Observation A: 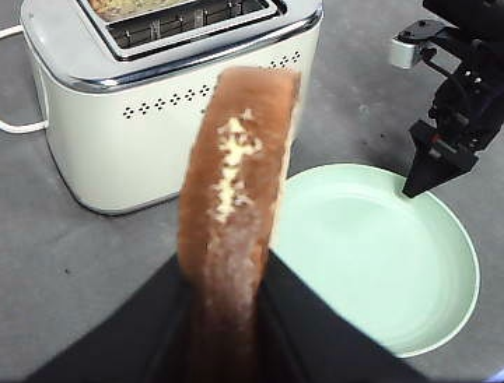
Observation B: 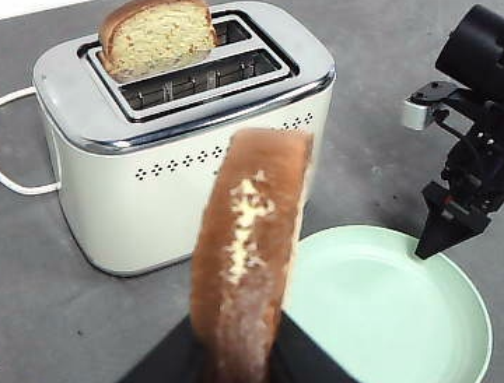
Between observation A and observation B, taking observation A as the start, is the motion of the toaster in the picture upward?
No
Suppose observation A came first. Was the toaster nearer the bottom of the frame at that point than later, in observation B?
No
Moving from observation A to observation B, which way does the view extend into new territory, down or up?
Up
